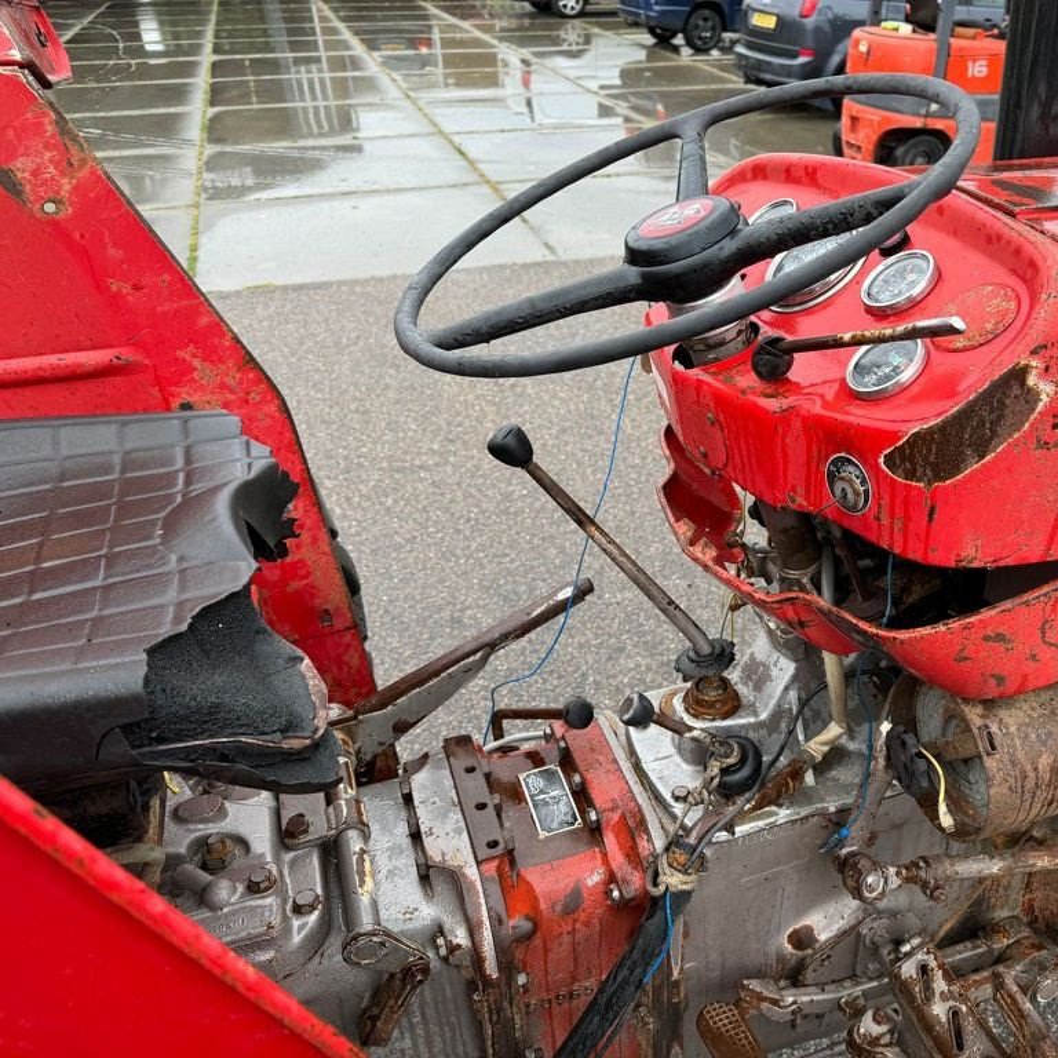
Looking through the camera, the control lever at (655, 593) is about 1.4 m away.
Looking through the camera, the yellow wire at (940, 794) is about 1.2 m away.
Looking through the camera, the black steering wheel rim at (695, 269) is about 1.1 m away.
Looking through the camera, point (1010, 387) is about 1.1 m away.
Looking through the camera, point (17, 704) is about 1.0 m away.
